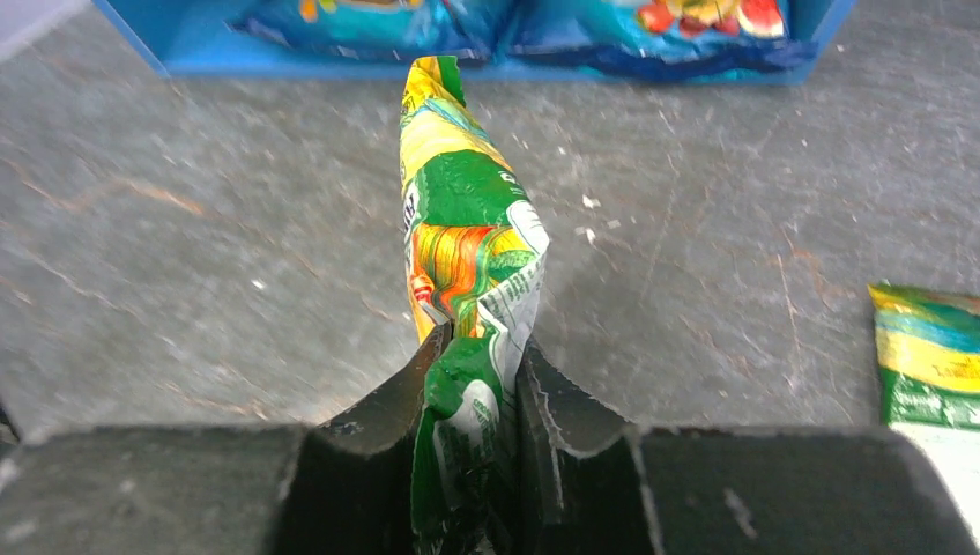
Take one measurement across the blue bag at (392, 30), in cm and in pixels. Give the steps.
Actual size ~ 19.3 cm
Edges: (237, 30), (500, 30)
Size in pixels = 500 - 237 = 263 px
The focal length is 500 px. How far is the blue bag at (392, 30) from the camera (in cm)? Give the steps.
Depth = focal length * actual size / size in pixels = 500 * 19.3 / 263 = 36.7 cm
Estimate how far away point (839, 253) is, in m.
0.30
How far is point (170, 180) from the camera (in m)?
0.37
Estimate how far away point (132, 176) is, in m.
0.38
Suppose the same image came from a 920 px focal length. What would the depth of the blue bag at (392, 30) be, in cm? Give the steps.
Depth = focal length * actual size / size in pixels = 920 * 19.3 / 263 = 67.5 cm
